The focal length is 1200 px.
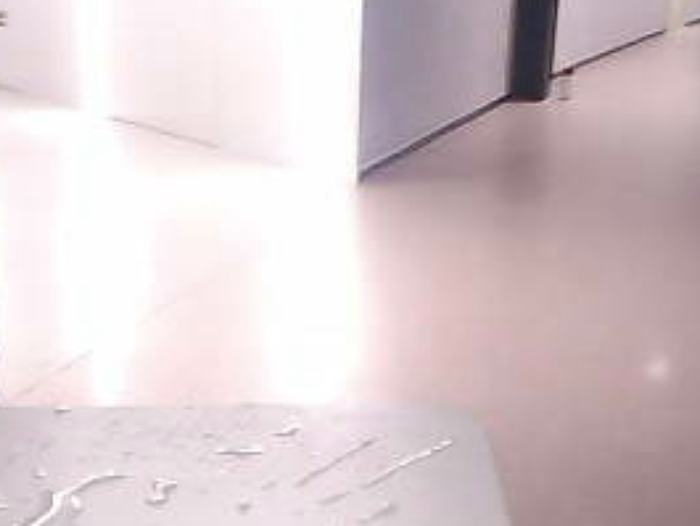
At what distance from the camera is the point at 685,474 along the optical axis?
2.508 m

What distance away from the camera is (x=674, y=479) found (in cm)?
247.7

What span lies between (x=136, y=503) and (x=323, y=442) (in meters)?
0.119

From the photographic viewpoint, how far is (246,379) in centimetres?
296.6

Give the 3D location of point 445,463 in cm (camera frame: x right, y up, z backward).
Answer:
(5.0, -10.4, -62.2)

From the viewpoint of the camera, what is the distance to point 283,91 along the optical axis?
529.6 centimetres

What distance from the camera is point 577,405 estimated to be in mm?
2878

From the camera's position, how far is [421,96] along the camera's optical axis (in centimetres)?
585.6

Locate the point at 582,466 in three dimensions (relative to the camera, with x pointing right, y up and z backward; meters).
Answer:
(0.491, -0.429, -2.538)

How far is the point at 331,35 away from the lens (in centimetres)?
513.6

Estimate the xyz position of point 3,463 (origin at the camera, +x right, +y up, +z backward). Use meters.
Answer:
(-0.178, -0.103, -0.603)

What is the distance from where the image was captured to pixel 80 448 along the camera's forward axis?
0.626 metres

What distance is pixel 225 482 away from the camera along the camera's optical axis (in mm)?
588
